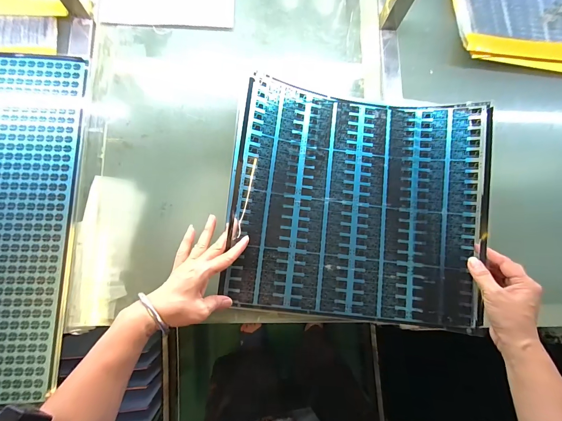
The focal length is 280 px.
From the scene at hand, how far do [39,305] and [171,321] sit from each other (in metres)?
0.21

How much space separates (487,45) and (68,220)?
73.4cm

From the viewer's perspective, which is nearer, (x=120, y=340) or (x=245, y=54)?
(x=120, y=340)

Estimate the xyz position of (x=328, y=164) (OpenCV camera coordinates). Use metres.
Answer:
(0.074, -0.072, 0.447)

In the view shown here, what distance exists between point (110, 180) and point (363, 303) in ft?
1.38

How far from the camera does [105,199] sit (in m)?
0.42

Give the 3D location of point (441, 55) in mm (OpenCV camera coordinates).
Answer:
(279, -269, 500)

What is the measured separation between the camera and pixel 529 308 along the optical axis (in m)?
0.34

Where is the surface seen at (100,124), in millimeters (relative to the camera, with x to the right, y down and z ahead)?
(-277, -132, 432)

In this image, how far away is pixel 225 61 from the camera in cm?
46.7

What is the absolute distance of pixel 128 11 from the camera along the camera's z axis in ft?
1.54

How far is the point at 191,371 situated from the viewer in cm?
109.2

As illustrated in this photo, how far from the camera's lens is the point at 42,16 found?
444 mm

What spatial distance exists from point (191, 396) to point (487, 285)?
111.6 centimetres

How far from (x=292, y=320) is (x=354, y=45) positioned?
46.7 centimetres

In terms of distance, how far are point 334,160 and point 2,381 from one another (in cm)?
55.5

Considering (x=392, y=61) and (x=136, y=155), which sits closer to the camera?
(x=136, y=155)

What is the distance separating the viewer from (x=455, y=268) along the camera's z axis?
419mm

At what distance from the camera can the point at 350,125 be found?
46.2 cm

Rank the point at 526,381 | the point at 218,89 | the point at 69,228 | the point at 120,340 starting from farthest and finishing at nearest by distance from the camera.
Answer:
the point at 218,89
the point at 69,228
the point at 526,381
the point at 120,340

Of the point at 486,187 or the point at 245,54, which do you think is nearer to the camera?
the point at 486,187

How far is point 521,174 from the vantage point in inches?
27.85

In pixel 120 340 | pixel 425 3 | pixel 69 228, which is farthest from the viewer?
pixel 425 3
